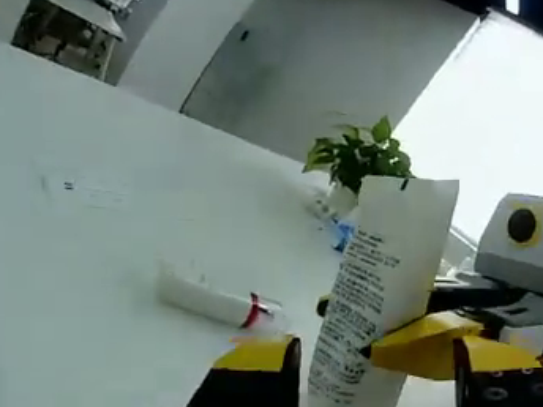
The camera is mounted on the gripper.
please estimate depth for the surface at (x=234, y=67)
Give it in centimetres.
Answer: 334 cm.
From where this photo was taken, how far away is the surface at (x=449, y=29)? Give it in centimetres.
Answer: 220 cm.
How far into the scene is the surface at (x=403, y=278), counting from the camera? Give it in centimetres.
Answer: 12 cm.
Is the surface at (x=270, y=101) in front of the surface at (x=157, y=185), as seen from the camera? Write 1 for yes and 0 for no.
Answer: 0
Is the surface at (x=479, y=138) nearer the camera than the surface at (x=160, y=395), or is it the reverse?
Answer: The surface at (x=160, y=395).
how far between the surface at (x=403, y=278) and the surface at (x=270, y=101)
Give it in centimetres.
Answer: 309 cm.
